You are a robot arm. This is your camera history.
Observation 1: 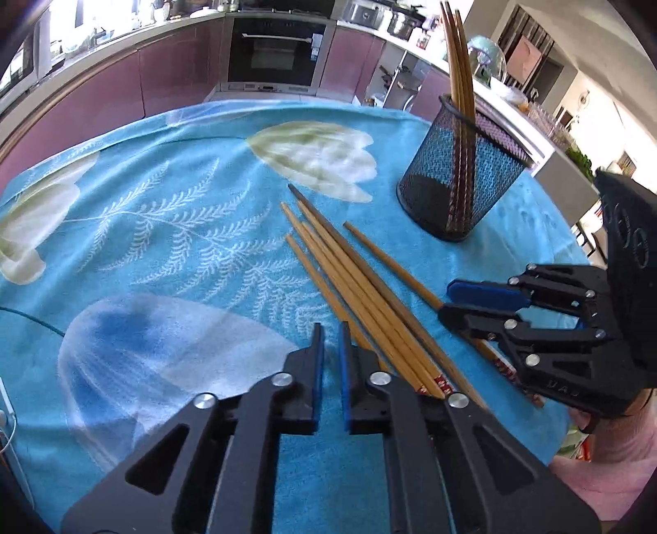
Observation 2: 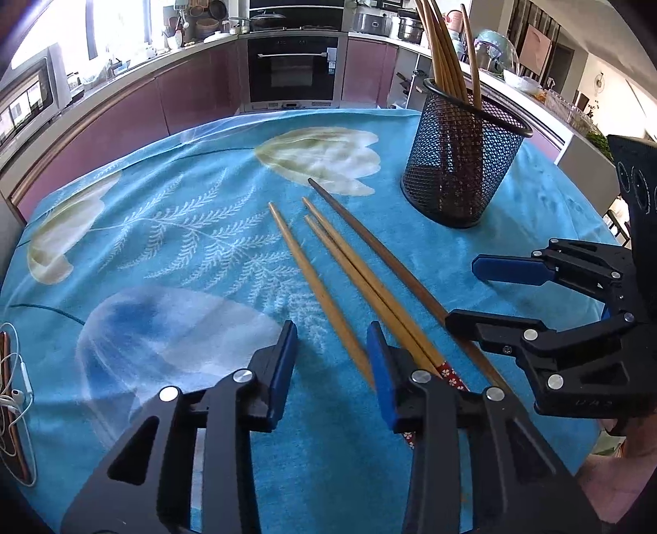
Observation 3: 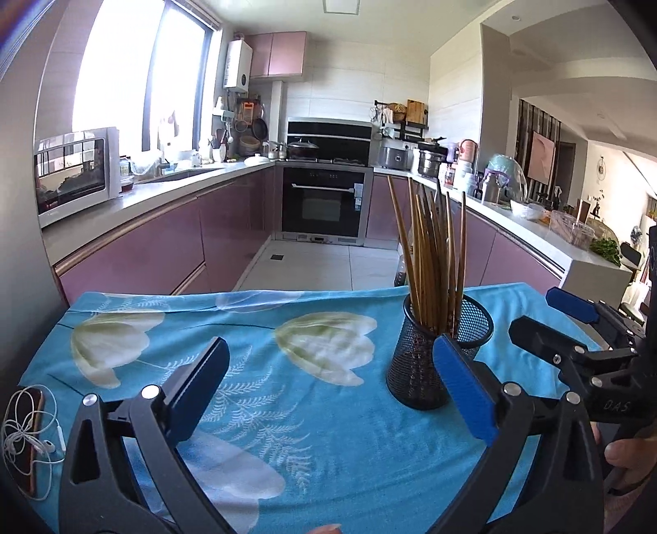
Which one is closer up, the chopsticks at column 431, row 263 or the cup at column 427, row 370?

the cup

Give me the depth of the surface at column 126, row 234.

54.2 cm

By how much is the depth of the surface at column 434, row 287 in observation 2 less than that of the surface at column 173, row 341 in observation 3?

10.7 cm

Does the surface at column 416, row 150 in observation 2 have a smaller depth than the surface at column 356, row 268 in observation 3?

yes

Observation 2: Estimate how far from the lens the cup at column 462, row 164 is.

14.9 cm

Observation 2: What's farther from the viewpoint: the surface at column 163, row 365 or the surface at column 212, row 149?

the surface at column 212, row 149

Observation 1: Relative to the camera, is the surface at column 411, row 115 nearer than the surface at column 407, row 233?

no

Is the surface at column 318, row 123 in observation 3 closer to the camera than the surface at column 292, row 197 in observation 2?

no

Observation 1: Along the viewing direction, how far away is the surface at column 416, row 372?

12.9 cm

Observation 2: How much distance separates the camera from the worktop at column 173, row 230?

16.0 cm

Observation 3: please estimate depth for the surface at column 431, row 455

16.6 cm

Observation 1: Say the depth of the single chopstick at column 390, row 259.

16.9 cm

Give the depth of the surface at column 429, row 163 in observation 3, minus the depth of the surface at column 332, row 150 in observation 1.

166.2 cm

